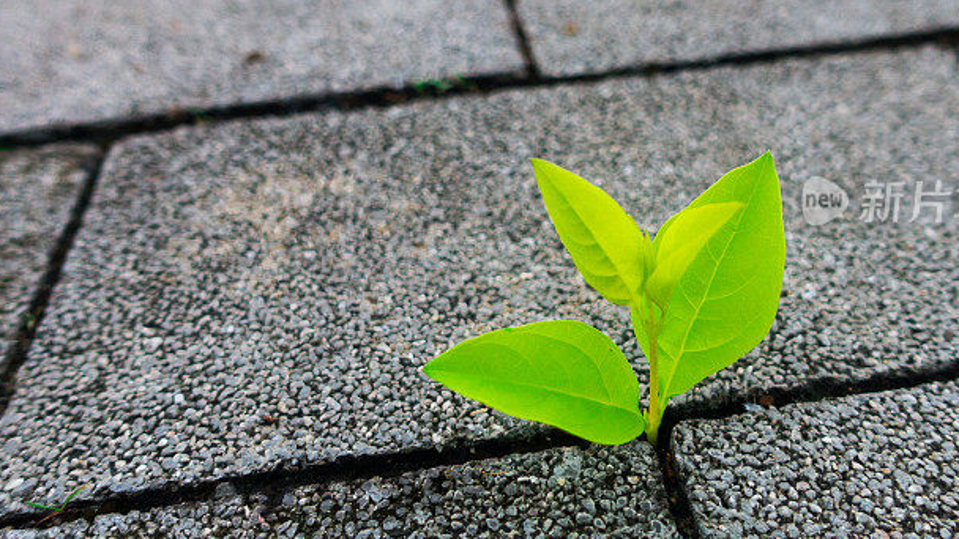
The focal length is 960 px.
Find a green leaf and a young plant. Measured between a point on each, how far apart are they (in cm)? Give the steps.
Green leaf: at (726, 281), depth ≈ 14.3 cm
Young plant: at (661, 293), depth ≈ 13.7 cm
Gap in the image plane ≈ 1.1 cm
Depth gap = 14.3 − 13.7 = 0.6 cm
Straight-line distance = √(gap in the image plane² + depth gap²) = √(1.1² + 0.6²) = 1.3 cm
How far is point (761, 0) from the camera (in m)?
0.29
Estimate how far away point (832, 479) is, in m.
0.15
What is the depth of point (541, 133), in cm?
23.3
